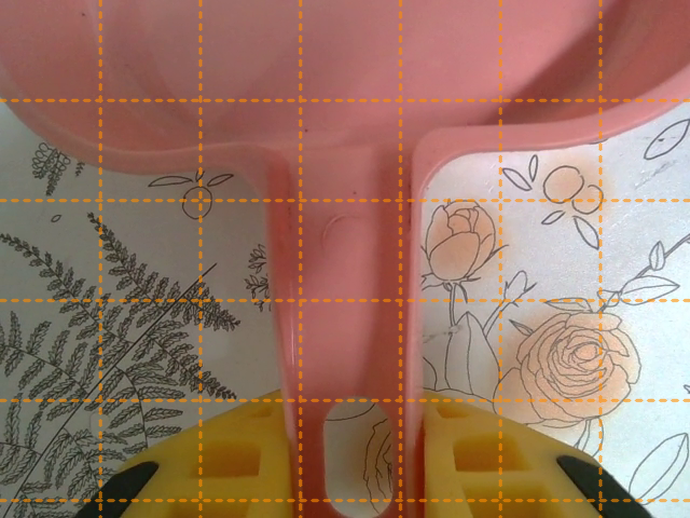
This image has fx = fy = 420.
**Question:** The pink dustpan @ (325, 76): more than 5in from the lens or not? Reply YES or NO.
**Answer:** NO

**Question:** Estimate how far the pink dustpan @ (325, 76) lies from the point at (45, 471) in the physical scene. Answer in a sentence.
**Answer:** The 3D distance between the point at (45, 471) and the pink dustpan @ (325, 76) comes to 5.2in.

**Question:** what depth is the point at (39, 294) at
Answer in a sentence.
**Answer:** Seen from the camera, the point at (39, 294) lies at a depth of 4.5in.

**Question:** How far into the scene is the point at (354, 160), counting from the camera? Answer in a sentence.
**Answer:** Looking through the camera, the point at (354, 160) is about 2.6in away.

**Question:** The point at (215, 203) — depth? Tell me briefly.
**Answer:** The point at (215, 203) appears at a camera distance of 4.2in.

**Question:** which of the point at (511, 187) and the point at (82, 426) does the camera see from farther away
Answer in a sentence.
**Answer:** From the camera's viewpoint, the farther of the point at (511, 187) and the point at (82, 426) is the point at (82, 426).

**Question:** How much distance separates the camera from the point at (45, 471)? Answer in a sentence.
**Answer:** The camera sees the point at (45, 471) at a depth of 4.7in.

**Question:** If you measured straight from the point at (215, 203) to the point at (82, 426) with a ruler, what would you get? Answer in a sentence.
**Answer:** A string stretched from the point at (215, 203) to the point at (82, 426) would measure 2.9in.

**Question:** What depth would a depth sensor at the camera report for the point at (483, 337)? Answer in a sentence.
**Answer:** The point at (483, 337) has a depth from the camera of 3.9in.

